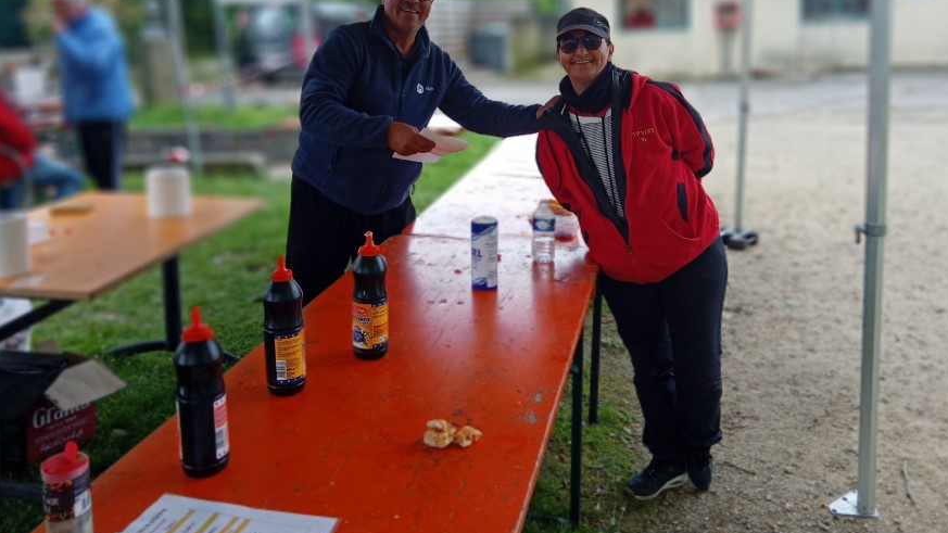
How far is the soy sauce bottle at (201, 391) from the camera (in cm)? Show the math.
Edge pixels: (195, 306), (206, 477)
True size ≈ 28.1 cm
Apparent size = √((206 − 195)² + (477 − 306)²) = 171 px
Focal length ≈ 900 px
Depth = focal length × true size ÷ apparent size = 900 × 28.1 ÷ 171 = 147.9 cm
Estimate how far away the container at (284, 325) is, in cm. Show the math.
Edge pixels: (280, 256), (288, 395)
True size ≈ 27.8 cm
Apparent size = √((288 − 280)² + (395 − 256)²) = 139 px
Depth = focal length × true size ÷ apparent size = 900 × 27.8 ÷ 139 = 180.0 cm
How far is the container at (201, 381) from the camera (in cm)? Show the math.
Edge pixels: (194, 306), (205, 477)
True size ≈ 28.2 cm
Apparent size = √((205 − 194)² + (477 − 306)²) = 171 px
Depth = focal length × true size ÷ apparent size = 900 × 28.2 ÷ 171 = 148.4 cm
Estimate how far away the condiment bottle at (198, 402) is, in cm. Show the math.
Edge pixels: (194, 305), (205, 477)
True size ≈ 28.2 cm
Apparent size = √((205 − 194)² + (477 − 305)²) = 172 px
Depth = focal length × true size ÷ apparent size = 900 × 28.2 ÷ 172 = 147.6 cm
